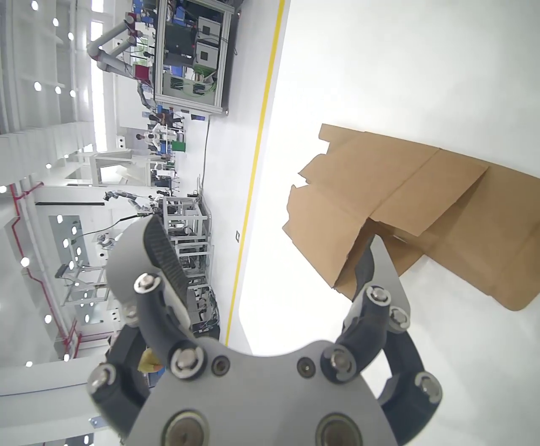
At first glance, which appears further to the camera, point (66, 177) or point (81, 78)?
point (66, 177)

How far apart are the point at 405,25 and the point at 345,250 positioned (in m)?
0.220

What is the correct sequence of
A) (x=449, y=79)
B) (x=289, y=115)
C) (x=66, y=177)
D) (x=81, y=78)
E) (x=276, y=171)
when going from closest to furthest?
(x=449, y=79)
(x=289, y=115)
(x=276, y=171)
(x=81, y=78)
(x=66, y=177)

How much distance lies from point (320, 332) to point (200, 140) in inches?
173.55

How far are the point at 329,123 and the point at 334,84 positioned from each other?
48 millimetres

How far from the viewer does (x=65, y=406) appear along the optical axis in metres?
3.509

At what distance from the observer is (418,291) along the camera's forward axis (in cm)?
17.5

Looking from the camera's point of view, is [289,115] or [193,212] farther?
[193,212]

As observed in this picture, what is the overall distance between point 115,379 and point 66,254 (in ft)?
27.056

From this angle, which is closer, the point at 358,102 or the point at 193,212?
the point at 358,102

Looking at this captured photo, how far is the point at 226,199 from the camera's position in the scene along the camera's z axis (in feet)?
9.232

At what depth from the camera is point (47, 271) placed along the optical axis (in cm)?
541.1

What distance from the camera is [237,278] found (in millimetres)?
2566

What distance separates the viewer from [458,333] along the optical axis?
5.74 inches

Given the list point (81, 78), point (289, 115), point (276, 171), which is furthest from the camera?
point (81, 78)

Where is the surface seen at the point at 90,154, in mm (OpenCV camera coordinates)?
(-5382, -2201, 5963)

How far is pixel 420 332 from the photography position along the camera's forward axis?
0.171m

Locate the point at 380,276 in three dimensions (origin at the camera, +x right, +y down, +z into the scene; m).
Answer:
(0.056, 0.024, 0.095)

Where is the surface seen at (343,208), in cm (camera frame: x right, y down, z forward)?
(7.2, -1.6, 18.1)

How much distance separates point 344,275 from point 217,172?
3.149 meters

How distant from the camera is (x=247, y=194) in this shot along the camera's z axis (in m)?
2.178

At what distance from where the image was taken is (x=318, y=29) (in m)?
0.271

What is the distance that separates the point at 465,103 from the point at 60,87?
8.339m
